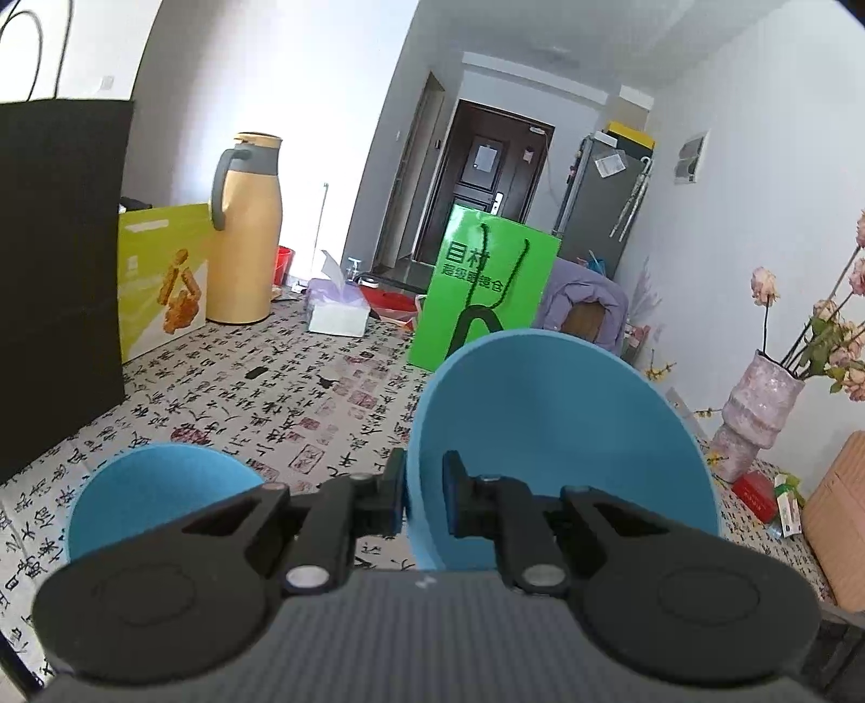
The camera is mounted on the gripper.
To move the red box located at (755, 489) away from the middle of the image, do I slide it left or right?
Right
If you had to point to where the red box located at (755, 489) isn't, would you point right or left of centre?
Left
